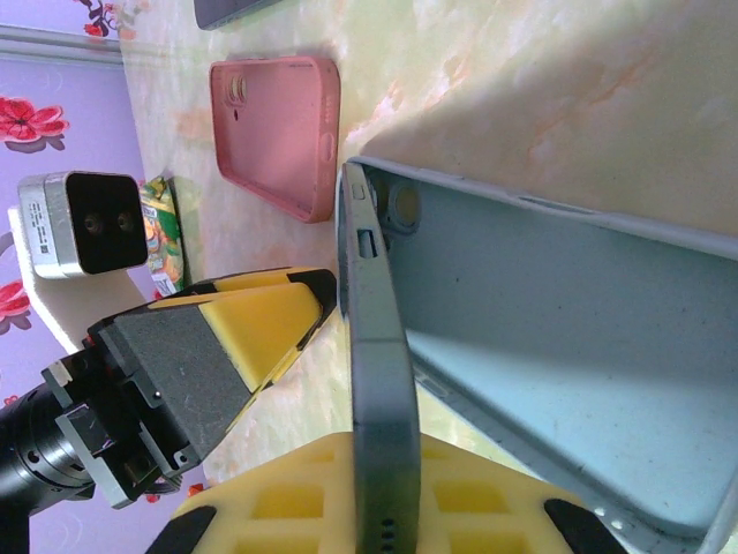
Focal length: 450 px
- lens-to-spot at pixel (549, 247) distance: 12 centimeters
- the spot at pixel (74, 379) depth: 17 centimeters
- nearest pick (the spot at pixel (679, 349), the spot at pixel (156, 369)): the spot at pixel (679, 349)
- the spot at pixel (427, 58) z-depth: 15 centimeters
